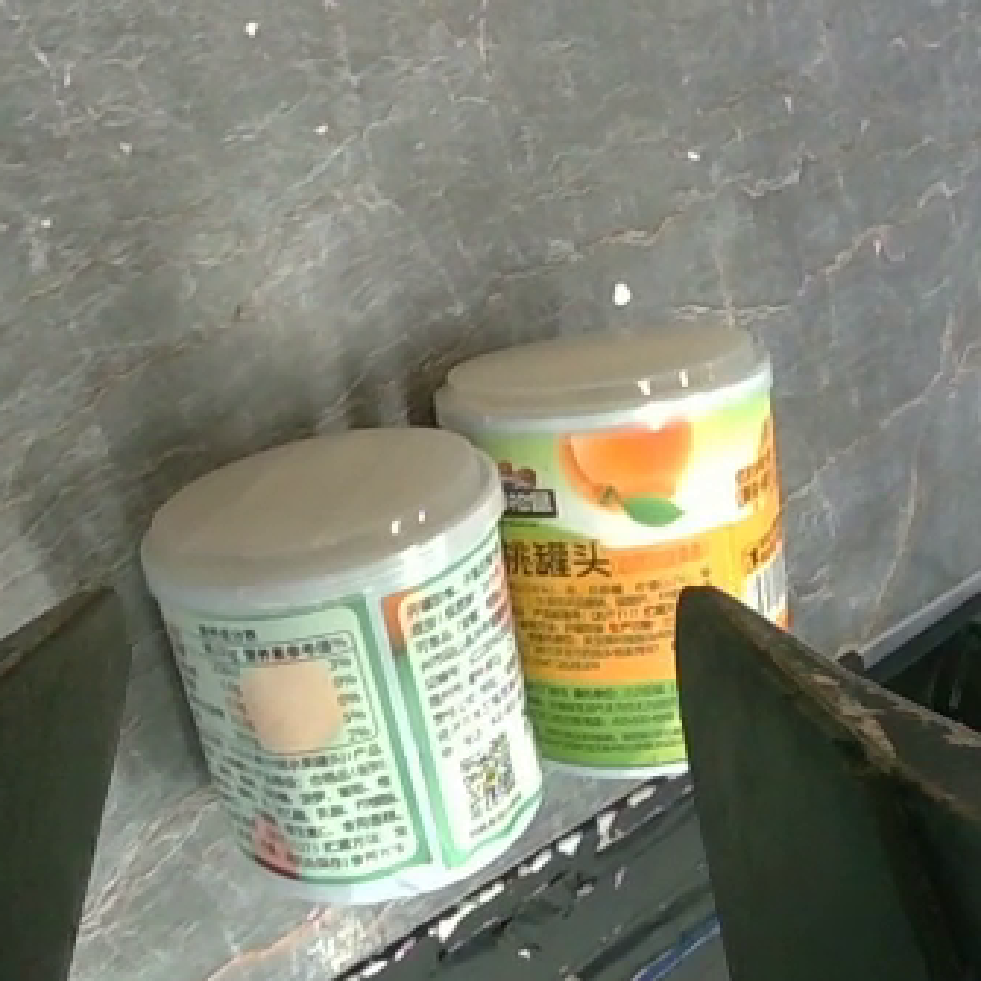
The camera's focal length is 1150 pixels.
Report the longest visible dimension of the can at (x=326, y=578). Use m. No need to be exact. 0.09m
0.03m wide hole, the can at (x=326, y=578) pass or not no
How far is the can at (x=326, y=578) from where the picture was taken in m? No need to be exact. 0.19m
